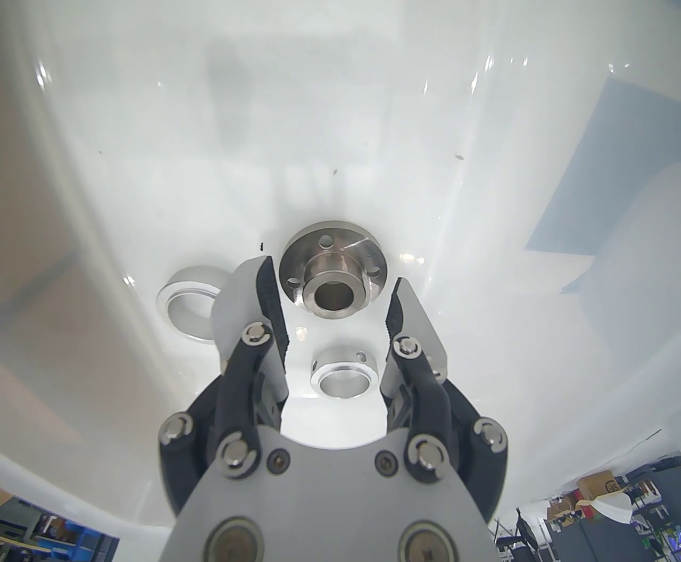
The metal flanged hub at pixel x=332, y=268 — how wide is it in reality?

The metal flanged hub at pixel x=332, y=268: about 54 millimeters.

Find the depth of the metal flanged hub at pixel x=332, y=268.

Somewhere near 115 millimeters.

